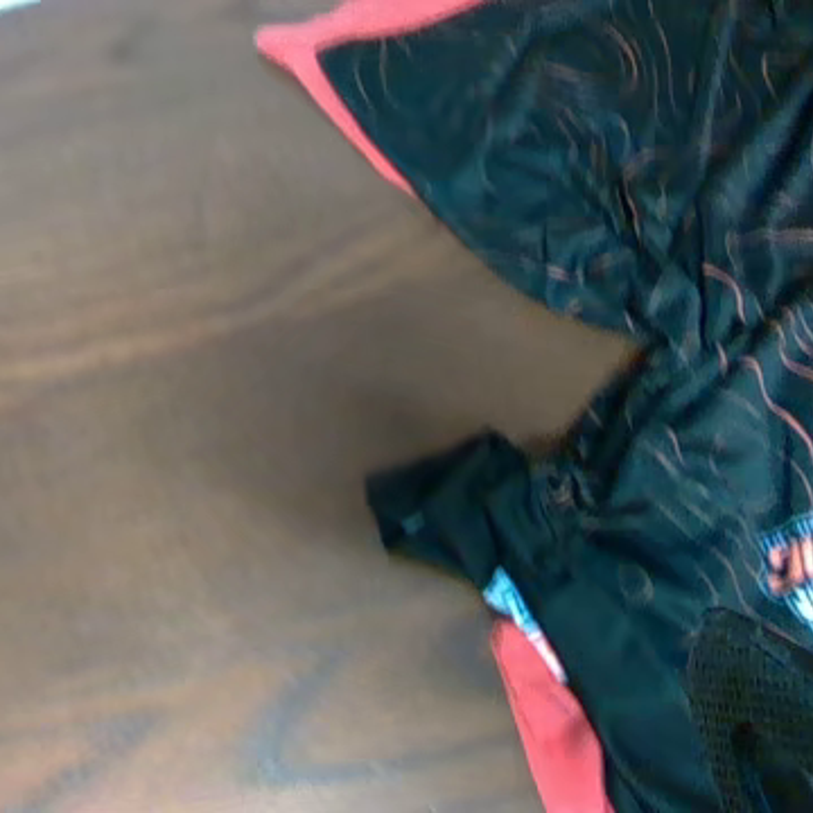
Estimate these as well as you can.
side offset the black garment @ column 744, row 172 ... Right by 9.3 inches.
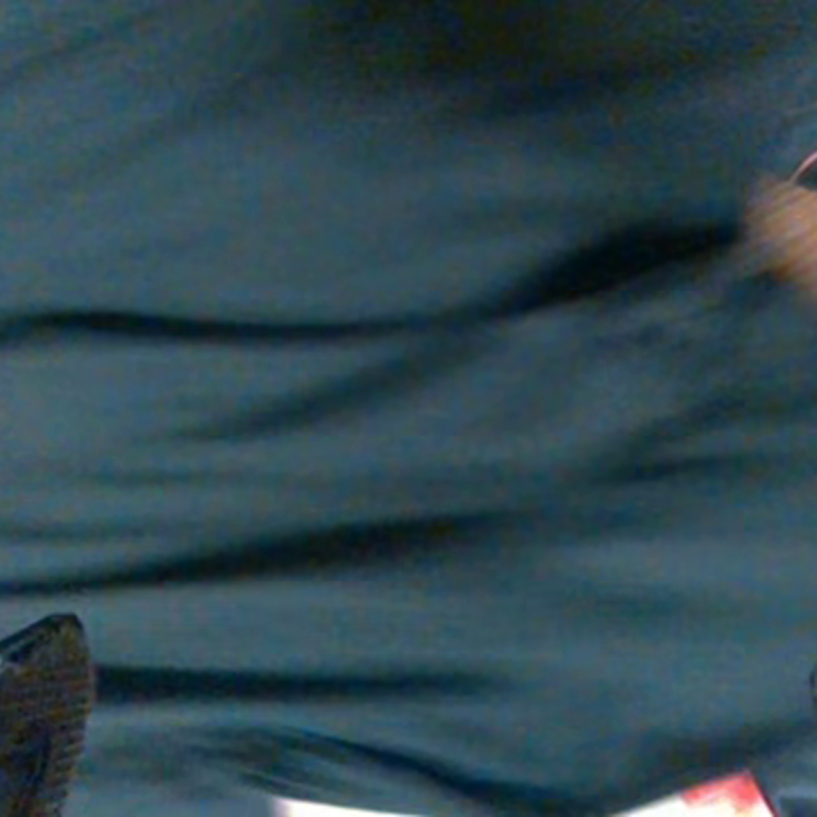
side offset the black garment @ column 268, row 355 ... Left by 2.5 inches.
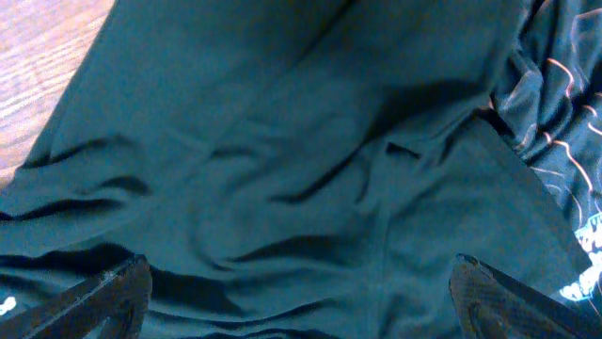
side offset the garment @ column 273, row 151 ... Left by 0.9 inches.
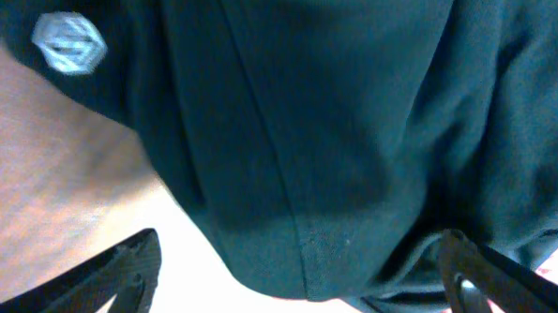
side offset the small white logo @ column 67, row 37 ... Left by 2.9 inches.
